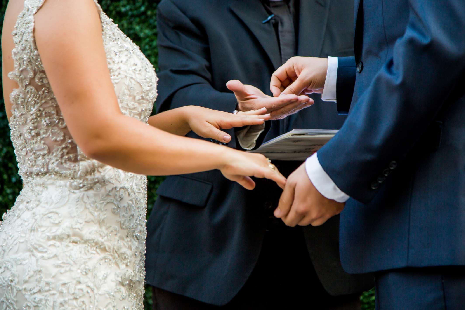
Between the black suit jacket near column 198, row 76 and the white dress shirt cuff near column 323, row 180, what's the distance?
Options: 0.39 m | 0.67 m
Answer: 0.67 m
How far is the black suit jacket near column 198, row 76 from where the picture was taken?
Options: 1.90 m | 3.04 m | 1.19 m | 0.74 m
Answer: 1.90 m
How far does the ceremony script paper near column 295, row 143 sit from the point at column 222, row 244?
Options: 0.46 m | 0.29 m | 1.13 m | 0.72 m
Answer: 0.46 m
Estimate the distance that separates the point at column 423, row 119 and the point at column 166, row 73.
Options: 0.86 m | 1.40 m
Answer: 0.86 m
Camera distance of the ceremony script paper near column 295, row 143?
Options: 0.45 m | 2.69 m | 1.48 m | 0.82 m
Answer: 1.48 m
